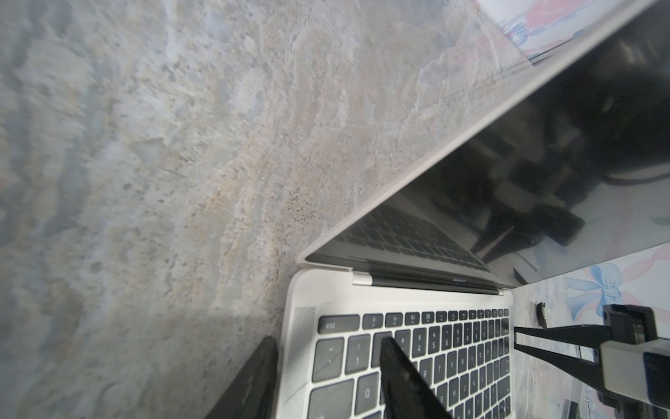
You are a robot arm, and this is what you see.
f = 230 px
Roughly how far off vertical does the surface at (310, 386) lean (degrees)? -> 86
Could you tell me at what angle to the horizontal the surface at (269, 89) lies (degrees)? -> 0
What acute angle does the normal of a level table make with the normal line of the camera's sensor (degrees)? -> 40
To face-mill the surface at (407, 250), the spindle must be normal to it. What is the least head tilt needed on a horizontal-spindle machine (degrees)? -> 24
